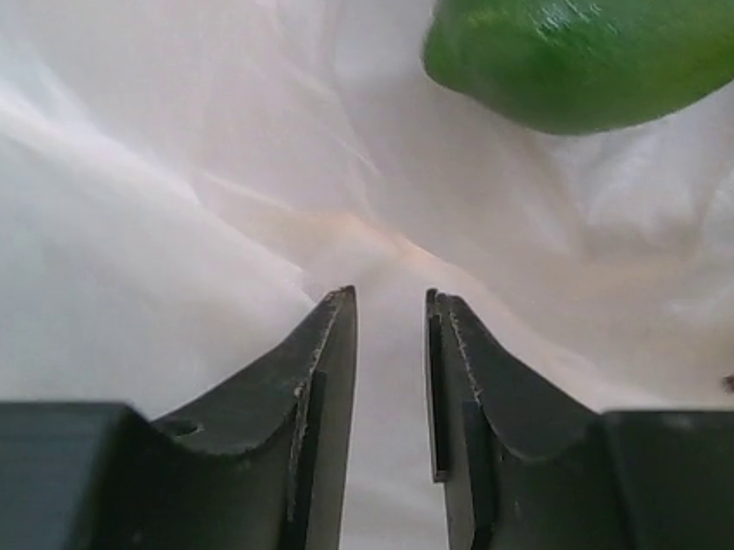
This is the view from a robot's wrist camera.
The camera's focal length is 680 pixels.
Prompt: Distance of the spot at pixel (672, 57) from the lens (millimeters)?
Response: 135 mm

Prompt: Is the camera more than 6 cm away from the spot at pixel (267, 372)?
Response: Yes

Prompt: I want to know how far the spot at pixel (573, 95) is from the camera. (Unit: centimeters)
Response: 14.3 cm

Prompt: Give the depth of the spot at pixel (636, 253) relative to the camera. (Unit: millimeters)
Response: 194 mm

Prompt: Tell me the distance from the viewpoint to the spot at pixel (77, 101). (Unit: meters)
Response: 0.201 m

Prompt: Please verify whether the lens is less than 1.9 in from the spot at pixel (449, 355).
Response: No

